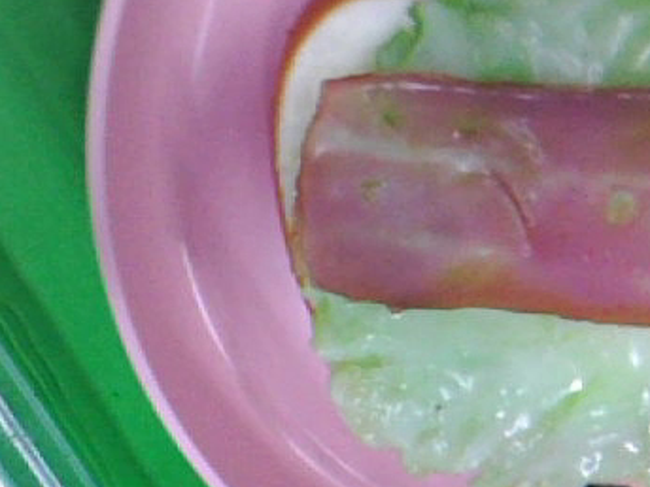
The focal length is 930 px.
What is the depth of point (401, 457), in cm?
20.3
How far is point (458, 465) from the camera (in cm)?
20.3
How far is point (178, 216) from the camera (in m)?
0.200
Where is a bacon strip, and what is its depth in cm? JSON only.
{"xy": [637, 206], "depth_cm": 16.9}
